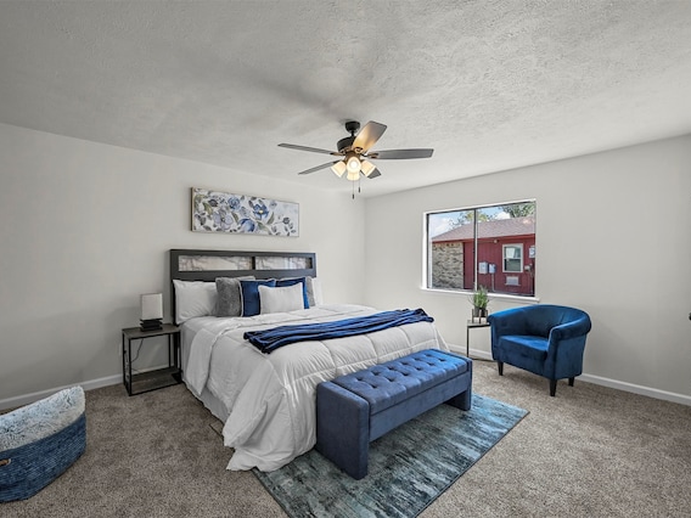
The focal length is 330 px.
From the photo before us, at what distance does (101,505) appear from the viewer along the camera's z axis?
5.70ft

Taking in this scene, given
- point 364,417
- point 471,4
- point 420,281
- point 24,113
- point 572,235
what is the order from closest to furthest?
point 471,4 < point 364,417 < point 24,113 < point 572,235 < point 420,281

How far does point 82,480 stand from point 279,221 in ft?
11.4

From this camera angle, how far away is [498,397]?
3.30 m

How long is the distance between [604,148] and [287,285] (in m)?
3.81

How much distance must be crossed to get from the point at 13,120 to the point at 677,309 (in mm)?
6282

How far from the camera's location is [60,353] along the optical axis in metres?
3.05

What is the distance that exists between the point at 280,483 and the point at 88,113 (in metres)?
3.14

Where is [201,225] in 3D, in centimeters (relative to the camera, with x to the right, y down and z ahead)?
(-179, -41, 397)

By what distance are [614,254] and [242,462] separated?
4.05m

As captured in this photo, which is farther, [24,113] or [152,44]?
[24,113]

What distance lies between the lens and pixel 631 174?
11.6 feet

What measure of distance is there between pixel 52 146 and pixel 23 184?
0.44 m

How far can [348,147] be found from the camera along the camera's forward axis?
2620 millimetres

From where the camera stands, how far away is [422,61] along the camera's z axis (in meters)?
1.99

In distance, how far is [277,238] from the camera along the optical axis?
4815 millimetres

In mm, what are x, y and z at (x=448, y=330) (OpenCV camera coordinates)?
(1530, 1070, 5041)

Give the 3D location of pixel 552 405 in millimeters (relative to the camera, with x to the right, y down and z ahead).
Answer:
(1894, 1347, 3130)

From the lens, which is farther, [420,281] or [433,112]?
[420,281]

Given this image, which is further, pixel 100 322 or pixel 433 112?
pixel 100 322

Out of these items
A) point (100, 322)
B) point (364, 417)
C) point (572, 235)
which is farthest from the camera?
point (572, 235)

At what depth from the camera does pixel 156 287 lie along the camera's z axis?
11.9ft

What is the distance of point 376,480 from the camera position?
79.7 inches
